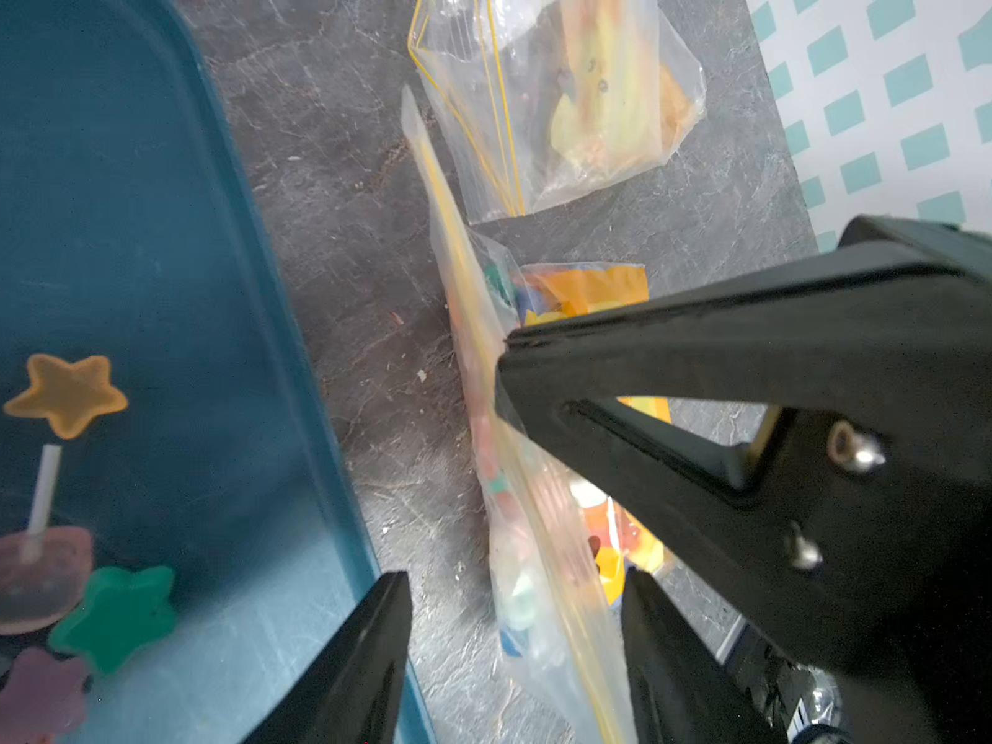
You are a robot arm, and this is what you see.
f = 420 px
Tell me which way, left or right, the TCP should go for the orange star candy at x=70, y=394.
left
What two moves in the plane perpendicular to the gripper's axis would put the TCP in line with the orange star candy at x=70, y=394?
0.12 m to the left / 0.03 m up
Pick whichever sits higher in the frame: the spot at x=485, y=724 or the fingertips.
the fingertips
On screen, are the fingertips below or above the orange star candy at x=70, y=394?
below
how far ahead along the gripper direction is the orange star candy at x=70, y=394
0.03 m
